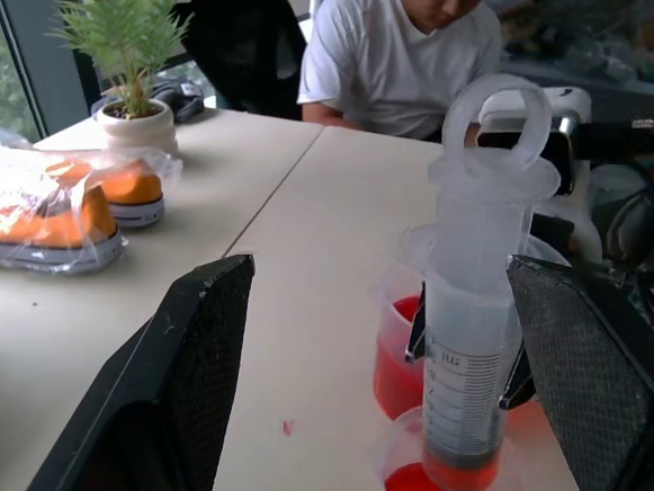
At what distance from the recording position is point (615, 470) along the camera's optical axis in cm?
6.1

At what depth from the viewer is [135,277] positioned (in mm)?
421

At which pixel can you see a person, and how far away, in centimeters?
(406, 45), 96.4 centimeters

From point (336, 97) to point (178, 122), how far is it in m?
0.38

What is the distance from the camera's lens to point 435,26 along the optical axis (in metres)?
0.93

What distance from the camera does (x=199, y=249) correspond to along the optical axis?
1.515 ft

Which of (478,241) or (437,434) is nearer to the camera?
(478,241)

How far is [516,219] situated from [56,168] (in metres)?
0.44

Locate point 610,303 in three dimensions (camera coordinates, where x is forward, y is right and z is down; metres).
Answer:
(0.070, 0.046, 0.010)

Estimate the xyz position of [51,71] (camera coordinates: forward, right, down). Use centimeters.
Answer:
(93.0, -58.3, -36.9)

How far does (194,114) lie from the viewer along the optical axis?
74.9 centimetres

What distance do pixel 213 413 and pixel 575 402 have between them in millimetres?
60

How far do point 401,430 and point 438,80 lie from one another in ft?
3.12

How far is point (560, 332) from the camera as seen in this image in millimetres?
77

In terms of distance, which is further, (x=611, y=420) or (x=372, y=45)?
(x=372, y=45)

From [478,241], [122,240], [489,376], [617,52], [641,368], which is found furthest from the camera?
[617,52]

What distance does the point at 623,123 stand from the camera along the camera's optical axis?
0.579 ft

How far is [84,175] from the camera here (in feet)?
1.38
